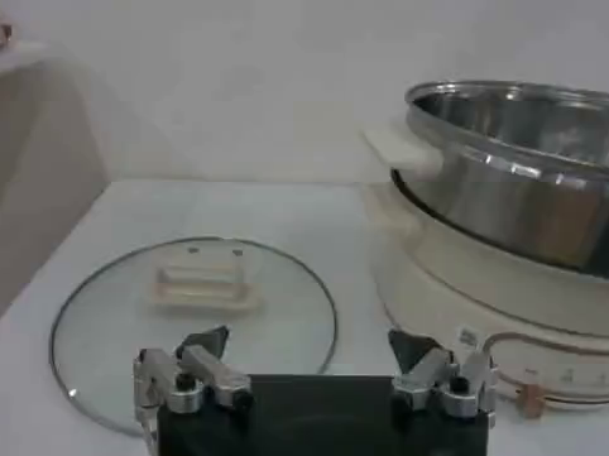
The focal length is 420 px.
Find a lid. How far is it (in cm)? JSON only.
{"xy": [185, 286], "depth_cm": 43.7}
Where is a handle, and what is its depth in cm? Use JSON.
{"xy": [407, 152], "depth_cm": 32.6}
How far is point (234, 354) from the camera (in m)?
0.403
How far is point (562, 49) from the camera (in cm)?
61.7
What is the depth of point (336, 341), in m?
0.423
